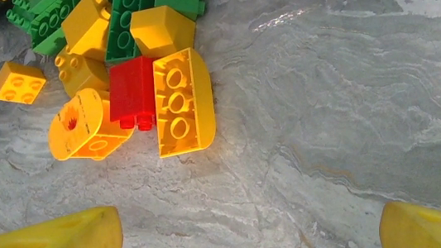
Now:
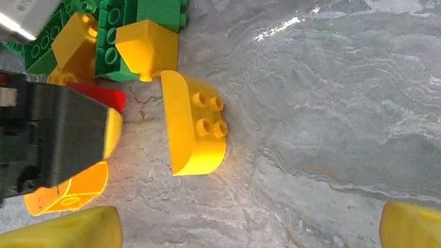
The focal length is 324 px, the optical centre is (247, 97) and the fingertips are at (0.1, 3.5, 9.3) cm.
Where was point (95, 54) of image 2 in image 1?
[107, 38]
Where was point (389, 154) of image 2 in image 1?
[412, 162]
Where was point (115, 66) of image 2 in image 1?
[128, 51]
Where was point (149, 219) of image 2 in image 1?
[155, 209]
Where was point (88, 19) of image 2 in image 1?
[102, 0]
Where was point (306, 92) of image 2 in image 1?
[328, 92]
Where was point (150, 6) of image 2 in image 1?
out of view
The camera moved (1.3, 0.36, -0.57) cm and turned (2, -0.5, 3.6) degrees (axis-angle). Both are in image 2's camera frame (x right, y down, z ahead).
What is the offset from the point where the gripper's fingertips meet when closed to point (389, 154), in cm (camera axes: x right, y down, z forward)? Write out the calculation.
Match in image 1: (412, 162)
Lens distortion: small
Without the rotation = (412, 162) rotated by (-2, 0.5, -3.6) degrees = (421, 163)
Disparity in x = 421 - 389 = 32 px
Pixels from centre = 421 - 247 = 174 px
Depth = (focal length · move right - pixels from centre · move ahead) / disparity = (324 · 1.3 - 174 · (-0.57)) / 32 = (421.2 - (-99.18)) / 32 = 520.38 / 32 = 16.3 cm
Right of the camera = (x - centre x) · depth / focal length = (389 - 247) · 16.3 / 324 = 7.1 cm
Down from the camera = (y - centre y) · depth / focal length = (154 - 97) · 16.3 / 324 = 2.9 cm
Offset = (right, down, depth) - fingertips = (7.1, 2.9, 16.3) - (0.1, 3.5, 9.3) = (7.0, -0.6, 7.0) cm
Would the fingertips close on that exact spot? no
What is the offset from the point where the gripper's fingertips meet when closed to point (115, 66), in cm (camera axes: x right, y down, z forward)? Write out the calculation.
Match in image 1: (128, 51)
Lens distortion: small
Without the rotation = (128, 51) rotated by (-2, 0.5, -3.6) degrees = (129, 70)
Disparity in x = 129 - 115 = 14 px
Pixels from centre = 129 - 247 = -118 px
Depth = (focal length · move right - pixels from centre · move ahead) / disparity = (324 · 1.3 - (-118) · (-0.57)) / 14 = (421.2 - 67.26) / 14 = 353.94 / 14 = 25.3 cm
Right of the camera = (x - centre x) · depth / focal length = (115 - 247) · 25.3 / 324 = -10.3 cm
Down from the camera = (y - centre y) · depth / focal length = (66 - 97) · 25.3 / 324 = -2.4 cm
Offset = (right, down, depth) - fingertips = (-10.3, -2.4, 25.3) - (0.1, 3.5, 9.3) = (-10.4, -5.9, 16.0) cm
Would the fingertips close on that exact spot? no
